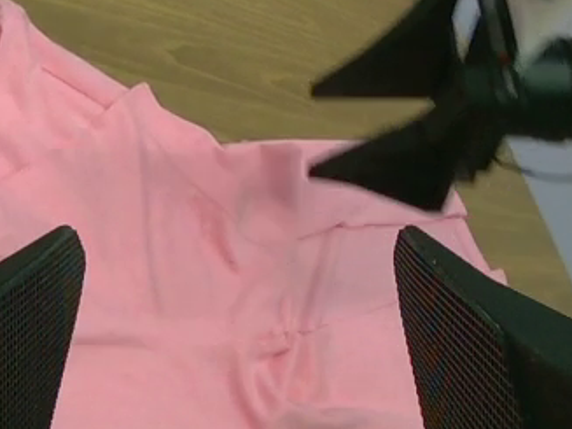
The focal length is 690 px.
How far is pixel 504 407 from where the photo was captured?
0.288 ft

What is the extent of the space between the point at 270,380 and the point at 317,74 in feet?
1.058

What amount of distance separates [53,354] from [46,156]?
0.284 metres

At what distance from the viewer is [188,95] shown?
50.8 centimetres

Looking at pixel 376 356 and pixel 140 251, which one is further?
pixel 376 356

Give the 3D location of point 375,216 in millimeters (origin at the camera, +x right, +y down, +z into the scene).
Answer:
(77, 1, 602)

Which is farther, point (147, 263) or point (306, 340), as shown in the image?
point (306, 340)

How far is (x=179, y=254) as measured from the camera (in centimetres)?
43.3

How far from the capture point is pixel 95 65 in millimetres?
457

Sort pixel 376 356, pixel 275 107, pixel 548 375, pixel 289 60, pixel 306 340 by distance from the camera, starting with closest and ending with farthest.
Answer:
pixel 548 375
pixel 306 340
pixel 376 356
pixel 275 107
pixel 289 60

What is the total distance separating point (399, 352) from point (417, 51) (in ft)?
0.813

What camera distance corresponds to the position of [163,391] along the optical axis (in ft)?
1.264

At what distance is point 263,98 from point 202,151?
4.45 inches

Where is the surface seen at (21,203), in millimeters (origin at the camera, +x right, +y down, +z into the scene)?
(-144, -6, 367)

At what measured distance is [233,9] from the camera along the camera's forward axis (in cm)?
60.5

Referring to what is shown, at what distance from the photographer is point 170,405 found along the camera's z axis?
0.385 meters

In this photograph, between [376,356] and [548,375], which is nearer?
[548,375]

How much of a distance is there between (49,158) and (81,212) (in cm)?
3.7

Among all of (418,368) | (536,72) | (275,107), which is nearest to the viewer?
(418,368)

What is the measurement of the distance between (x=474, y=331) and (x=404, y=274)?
4.6 centimetres

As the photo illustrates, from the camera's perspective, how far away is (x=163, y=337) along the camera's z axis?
0.401 metres

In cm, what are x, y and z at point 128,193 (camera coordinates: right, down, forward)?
(-9.8, -1.3, 42.2)

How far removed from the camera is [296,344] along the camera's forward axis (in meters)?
0.472
